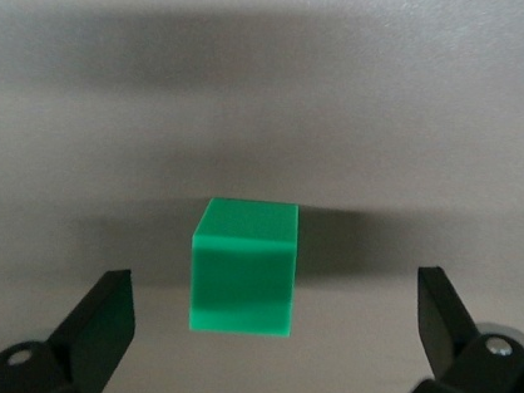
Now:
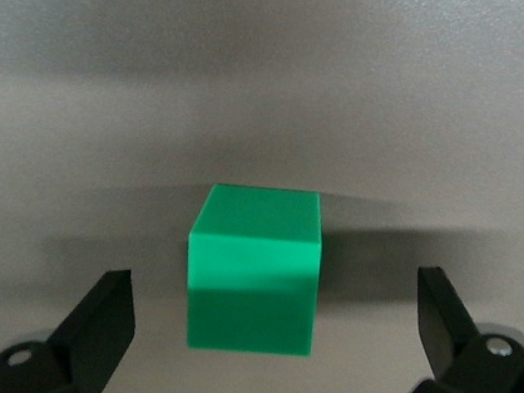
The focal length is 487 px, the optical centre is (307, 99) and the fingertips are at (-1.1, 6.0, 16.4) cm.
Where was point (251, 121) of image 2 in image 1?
[248, 132]
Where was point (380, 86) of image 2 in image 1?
[367, 101]
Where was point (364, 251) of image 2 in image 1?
[348, 232]
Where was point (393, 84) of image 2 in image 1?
[379, 99]
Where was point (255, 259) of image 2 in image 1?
[248, 256]
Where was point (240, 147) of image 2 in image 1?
[237, 154]
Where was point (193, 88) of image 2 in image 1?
[194, 104]
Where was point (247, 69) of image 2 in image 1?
[244, 89]
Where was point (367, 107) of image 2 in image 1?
[356, 119]
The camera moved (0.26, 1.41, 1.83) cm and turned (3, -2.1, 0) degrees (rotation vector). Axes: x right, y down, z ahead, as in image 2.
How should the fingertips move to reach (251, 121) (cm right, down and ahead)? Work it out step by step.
Same point in image 1: (248, 132)
Lens distortion: small
With the camera's turn undone = (248, 132) rotated by (-3, 2.1, 0) degrees = (266, 158)
Disparity in y = 158 − 121 = 37 px
Pixels from centre = 158 − 99 = 59 px
Depth = (focal length × move down − pixels from centre × move ahead) / disparity = (487 × 1.41 − 59 × 1.83) / 37 = (686.67 − 107.97) / 37 = 578.7 / 37 = 15.6 cm
Right of the camera = (x − centre x) × depth / focal length = (251 − 307) × 15.6 / 487 = -1.8 cm
Down from the camera = (y − centre y) × depth / focal length = (121 − 99) × 15.6 / 487 = 0.7 cm
Offset = (right, down, depth) − fingertips = (-1.8, 0.7, 15.6) − (-1.1, 6.0, 16.4) = (-0.7, -5.3, -0.8) cm
Between the fingers? no
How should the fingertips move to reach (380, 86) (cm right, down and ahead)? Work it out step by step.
Same point in image 1: (367, 101)
Lens distortion: small
With the camera's turn undone = (367, 101) rotated by (-3, 2.1, 0) degrees = (385, 127)
Disparity in y = 127 − 86 = 41 px
Pixels from centre = 127 − 99 = 28 px
Depth = (focal length × move down − pixels from centre × move ahead) / disparity = (487 × 1.41 − 28 × 1.83) / 41 = (686.67 − 51.24) / 41 = 635.43 / 41 = 15.5 cm
Right of the camera = (x − centre x) × depth / focal length = (380 − 307) × 15.5 / 487 = 2.3 cm
Down from the camera = (y − centre y) × depth / focal length = (86 − 99) × 15.5 / 487 = -0.4 cm
Offset = (right, down, depth) − fingertips = (2.3, -0.4, 15.5) − (-1.1, 6.0, 16.4) = (3.4, -6.4, -0.9) cm
Between the fingers? no
